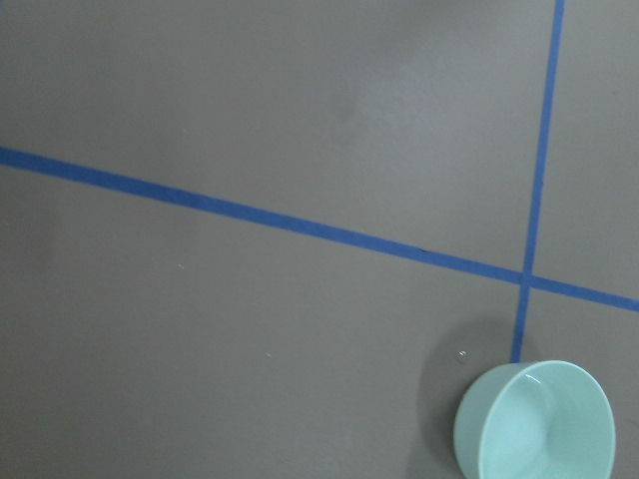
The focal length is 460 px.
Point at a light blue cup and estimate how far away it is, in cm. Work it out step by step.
Location: (533, 419)
Opposite edges: (455, 419), (613, 419)
Span in pixels = 613 - 455 = 158 px
True span ≈ 11.7 cm
Distance from the camera = focal length * true span / span in pixels = 460 * 11.7 / 158 = 34.1 cm
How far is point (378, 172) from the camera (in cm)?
33.5
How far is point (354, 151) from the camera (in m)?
0.330
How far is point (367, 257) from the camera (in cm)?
32.8
